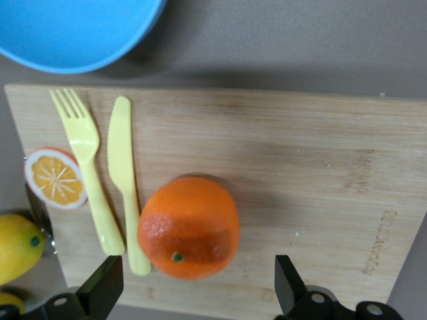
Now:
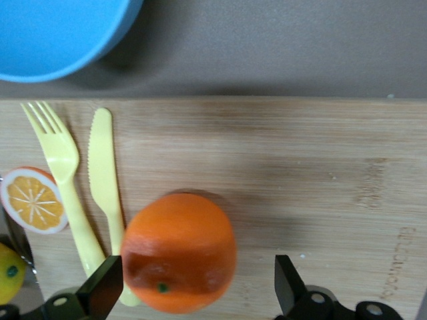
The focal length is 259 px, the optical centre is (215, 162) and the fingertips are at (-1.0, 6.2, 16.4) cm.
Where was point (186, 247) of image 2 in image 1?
[198, 223]
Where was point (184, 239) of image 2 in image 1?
[196, 218]
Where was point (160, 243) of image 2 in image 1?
[175, 220]
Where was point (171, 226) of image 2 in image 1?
[185, 205]
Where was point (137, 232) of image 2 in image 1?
[154, 210]
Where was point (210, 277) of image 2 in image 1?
[216, 250]
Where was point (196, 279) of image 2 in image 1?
[205, 251]
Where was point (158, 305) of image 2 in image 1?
[172, 272]
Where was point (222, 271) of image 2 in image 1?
[228, 244]
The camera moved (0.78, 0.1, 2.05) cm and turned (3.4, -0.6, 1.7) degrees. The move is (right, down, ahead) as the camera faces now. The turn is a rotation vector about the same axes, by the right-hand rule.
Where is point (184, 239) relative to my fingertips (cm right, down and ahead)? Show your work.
Match in image 1: (196, 218)
Lens distortion: small
With the camera's turn undone = (196, 218) rotated by (-3.4, 0.6, -1.7) degrees = (200, 235)
Disparity in x = 200 - 184 = 16 px
Pixels from centre = 200 - 215 = -15 px
Depth = (focal length * move right - pixels from centre * move ahead) / disparity = (259 * 0.78 - (-15) * 2.05) / 16 = (202.02 - (-30.75)) / 16 = 232.77 / 16 = 14.5 cm
Right of the camera = (x - centre x) * depth / focal length = (184 - 215) * 14.5 / 259 = -1.7 cm
Down from the camera = (y - centre y) * depth / focal length = (239 - 162) * 14.5 / 259 = 4.3 cm
From the fingertips = (right, down, depth) - fingertips = (-1.7, 4.3, 14.5) - (-1.0, 6.2, 16.4) = (-0.7, -1.9, -1.9) cm
Between the fingers? no
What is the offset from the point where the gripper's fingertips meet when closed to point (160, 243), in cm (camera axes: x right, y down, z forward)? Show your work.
Match in image 1: (175, 220)
Lens distortion: small
With the camera's turn undone = (175, 220) rotated by (-3.4, 0.6, -1.7) degrees = (179, 237)
Disparity in x = 179 - 160 = 19 px
Pixels from centre = 179 - 215 = -36 px
Depth = (focal length * move right - pixels from centre * move ahead) / disparity = (259 * 0.78 - (-36) * 2.05) / 19 = (202.02 - (-73.8)) / 19 = 275.82 / 19 = 14.5 cm
Right of the camera = (x - centre x) * depth / focal length = (160 - 215) * 14.5 / 259 = -3.1 cm
Down from the camera = (y - centre y) * depth / focal length = (243 - 162) * 14.5 / 259 = 4.5 cm
From the fingertips = (right, down, depth) - fingertips = (-3.1, 4.5, 14.5) - (-1.0, 6.2, 16.4) = (-2.1, -1.7, -1.9) cm
Between the fingers? no
